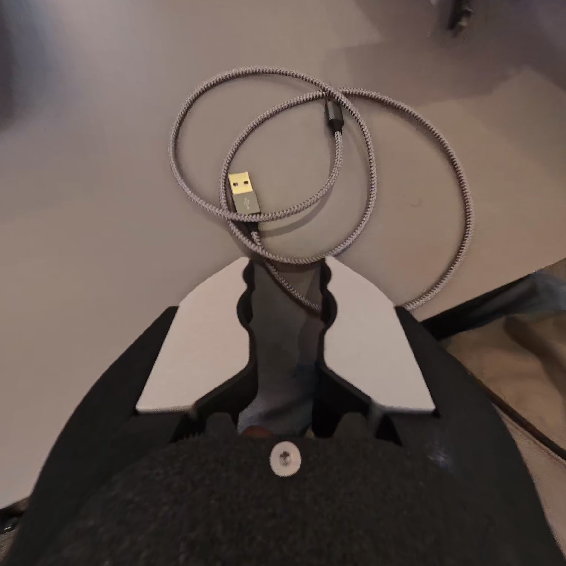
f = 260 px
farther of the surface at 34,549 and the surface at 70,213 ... surface at 70,213
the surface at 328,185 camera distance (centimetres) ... 14.1
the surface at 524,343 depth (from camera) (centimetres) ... 23.0
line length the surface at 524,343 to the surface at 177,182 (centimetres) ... 31.2
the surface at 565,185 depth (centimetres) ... 16.5
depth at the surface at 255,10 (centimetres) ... 16.6
